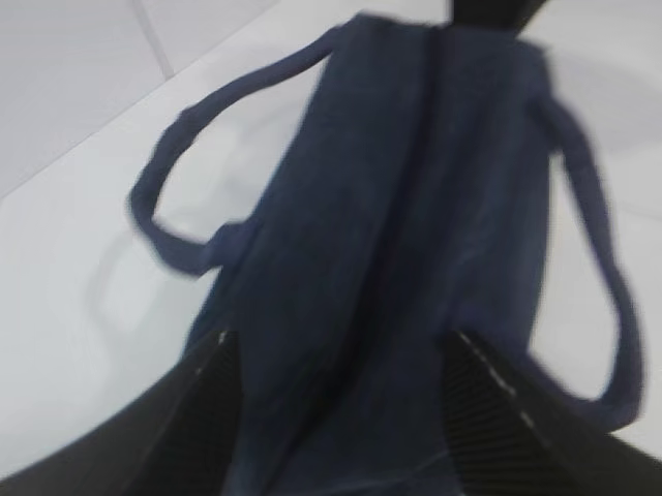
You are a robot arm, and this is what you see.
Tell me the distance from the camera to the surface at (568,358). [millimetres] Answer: Approx. 293 mm.
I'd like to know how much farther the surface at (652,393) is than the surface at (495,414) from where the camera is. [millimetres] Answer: Approx. 178 mm.
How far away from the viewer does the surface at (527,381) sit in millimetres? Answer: Approx. 98 mm.
